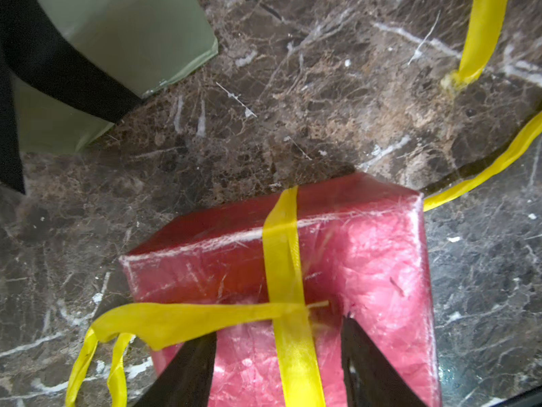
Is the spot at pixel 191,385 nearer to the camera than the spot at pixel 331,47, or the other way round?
Looking at the spot at pixel 331,47 and the spot at pixel 191,385, what sits nearer the lens is the spot at pixel 191,385.
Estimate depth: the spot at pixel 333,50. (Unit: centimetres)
From the look of it, the spot at pixel 333,50 is 15.1 centimeters from the camera.
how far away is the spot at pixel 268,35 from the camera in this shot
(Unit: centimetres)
The spot at pixel 268,35 has a depth from the camera of 15.2 centimeters.
